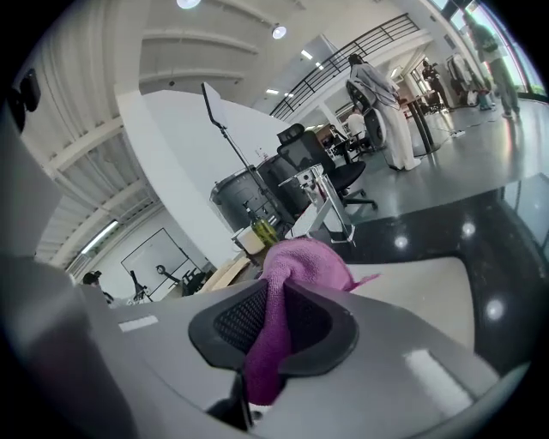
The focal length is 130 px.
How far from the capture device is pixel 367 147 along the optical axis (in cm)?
262.6

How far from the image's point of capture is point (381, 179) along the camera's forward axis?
1409 millimetres

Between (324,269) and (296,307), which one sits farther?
(324,269)

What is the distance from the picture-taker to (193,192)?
843mm

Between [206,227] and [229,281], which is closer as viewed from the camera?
[229,281]

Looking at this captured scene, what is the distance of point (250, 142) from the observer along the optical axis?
2.04m

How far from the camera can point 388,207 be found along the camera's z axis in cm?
98.4

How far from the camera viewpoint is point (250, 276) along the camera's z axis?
1.244 feet

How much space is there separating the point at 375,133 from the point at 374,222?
64.26 inches

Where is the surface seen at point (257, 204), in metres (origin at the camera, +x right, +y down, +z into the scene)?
(-0.189, -0.131, 1.313)

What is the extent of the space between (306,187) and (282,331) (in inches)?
8.68

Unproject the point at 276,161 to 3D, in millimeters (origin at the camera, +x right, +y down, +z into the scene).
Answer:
(6, -790, 1752)

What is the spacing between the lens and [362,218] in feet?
3.63

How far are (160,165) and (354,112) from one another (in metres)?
3.79

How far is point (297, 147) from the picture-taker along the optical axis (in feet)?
4.36

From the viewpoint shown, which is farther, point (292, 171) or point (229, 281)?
point (292, 171)

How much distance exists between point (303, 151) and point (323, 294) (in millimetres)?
1501

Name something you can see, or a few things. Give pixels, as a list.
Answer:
- black countertop (430, 224)
